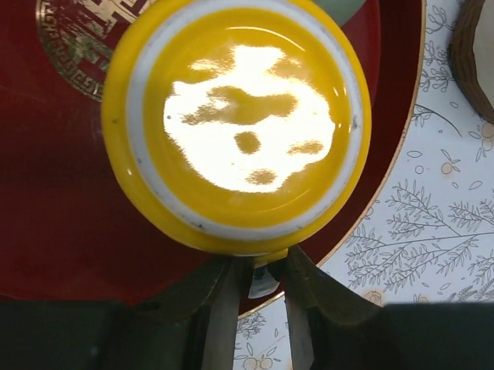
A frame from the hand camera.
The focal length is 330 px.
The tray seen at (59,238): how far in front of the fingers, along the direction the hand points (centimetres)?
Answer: Along the gripper's pointing direction, the tray seen at (59,238) lies ahead of the fingertips by 1.0 centimetres.
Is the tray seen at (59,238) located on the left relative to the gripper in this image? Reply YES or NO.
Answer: YES
